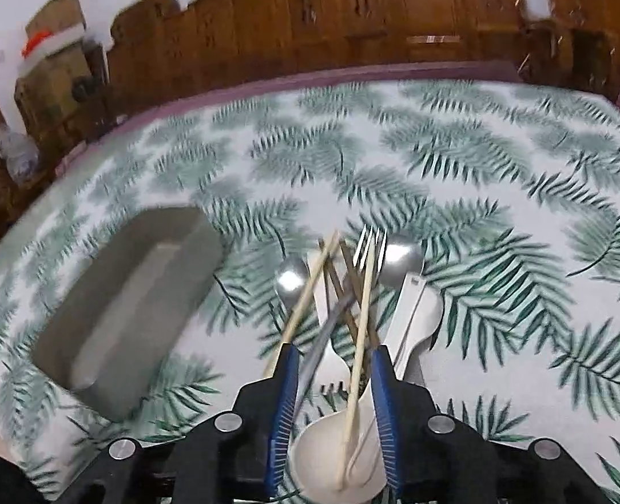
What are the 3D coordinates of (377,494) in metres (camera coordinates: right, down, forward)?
(0.036, 0.134, 0.159)

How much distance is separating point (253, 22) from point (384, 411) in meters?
1.584

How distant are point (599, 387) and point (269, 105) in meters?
0.717

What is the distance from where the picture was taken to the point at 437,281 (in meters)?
0.260

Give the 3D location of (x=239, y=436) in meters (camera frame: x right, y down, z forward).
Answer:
(-0.017, 0.043, 0.074)

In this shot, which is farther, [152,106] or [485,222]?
[152,106]

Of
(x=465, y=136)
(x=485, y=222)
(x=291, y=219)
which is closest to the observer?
(x=485, y=222)

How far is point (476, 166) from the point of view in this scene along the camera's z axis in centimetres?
36.4

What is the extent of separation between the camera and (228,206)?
422mm

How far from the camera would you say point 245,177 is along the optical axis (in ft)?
1.535

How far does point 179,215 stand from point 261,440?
1.027 feet

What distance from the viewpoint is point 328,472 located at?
159mm

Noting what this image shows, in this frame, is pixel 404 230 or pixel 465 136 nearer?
pixel 404 230

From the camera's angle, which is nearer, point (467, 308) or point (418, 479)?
point (418, 479)

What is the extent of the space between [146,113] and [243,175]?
1.511m

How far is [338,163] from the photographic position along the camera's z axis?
431 mm

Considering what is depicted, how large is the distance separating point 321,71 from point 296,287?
123.7 centimetres

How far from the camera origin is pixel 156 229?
1.237 feet

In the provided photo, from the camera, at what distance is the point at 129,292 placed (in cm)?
34.6

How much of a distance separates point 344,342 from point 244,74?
4.818 ft

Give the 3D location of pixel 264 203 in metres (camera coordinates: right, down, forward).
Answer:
(-0.053, -0.056, 0.404)

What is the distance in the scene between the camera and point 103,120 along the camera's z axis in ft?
5.654

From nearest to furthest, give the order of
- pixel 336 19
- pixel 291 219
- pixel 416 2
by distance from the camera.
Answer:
pixel 291 219, pixel 416 2, pixel 336 19
